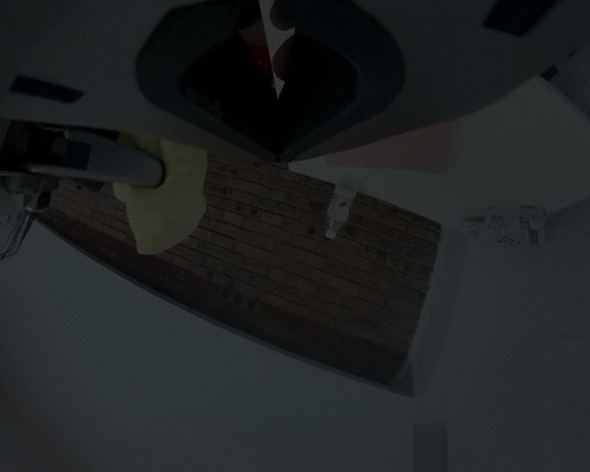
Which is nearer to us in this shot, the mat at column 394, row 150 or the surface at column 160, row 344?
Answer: mat at column 394, row 150
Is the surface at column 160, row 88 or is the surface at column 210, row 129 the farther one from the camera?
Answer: surface at column 210, row 129
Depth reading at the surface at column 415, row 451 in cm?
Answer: 48.2
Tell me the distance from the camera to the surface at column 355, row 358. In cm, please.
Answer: 84.9
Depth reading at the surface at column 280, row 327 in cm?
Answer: 90.3
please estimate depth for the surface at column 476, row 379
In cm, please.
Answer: 58.2
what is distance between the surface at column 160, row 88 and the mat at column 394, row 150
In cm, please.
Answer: 52.5
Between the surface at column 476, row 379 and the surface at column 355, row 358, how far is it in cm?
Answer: 49.5
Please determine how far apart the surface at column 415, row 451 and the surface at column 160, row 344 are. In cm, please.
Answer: 105.6
